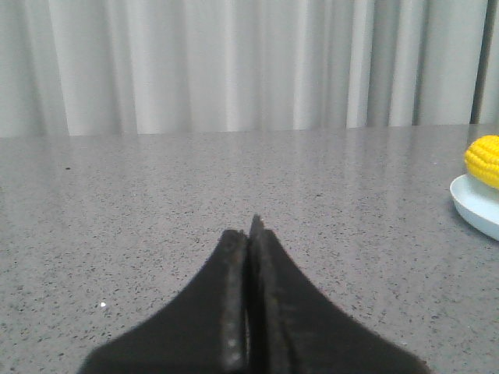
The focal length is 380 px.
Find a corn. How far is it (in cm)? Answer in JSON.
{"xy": [482, 153], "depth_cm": 39.7}
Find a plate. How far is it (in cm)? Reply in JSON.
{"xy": [475, 199], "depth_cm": 39.9}
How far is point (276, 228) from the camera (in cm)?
36.2
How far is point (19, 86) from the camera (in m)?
0.73
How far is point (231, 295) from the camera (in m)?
0.08
